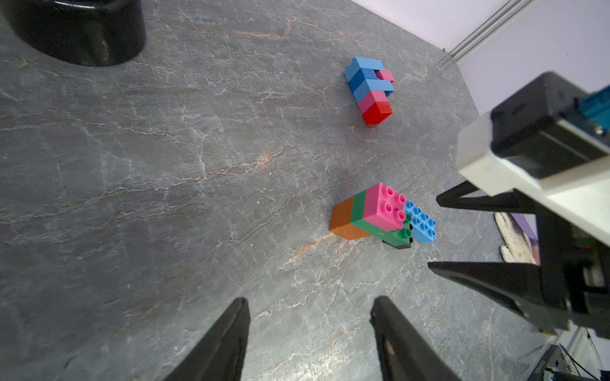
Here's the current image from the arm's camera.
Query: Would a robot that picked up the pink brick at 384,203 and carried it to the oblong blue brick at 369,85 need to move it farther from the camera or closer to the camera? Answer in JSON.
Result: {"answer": "farther"}
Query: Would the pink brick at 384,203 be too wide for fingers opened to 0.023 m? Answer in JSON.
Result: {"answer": true}
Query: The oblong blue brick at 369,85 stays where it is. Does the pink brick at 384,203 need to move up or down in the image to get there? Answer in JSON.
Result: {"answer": "up"}
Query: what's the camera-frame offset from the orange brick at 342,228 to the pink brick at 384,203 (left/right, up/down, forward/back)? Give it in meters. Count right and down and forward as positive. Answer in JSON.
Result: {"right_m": 0.033, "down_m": -0.029, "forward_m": -0.038}
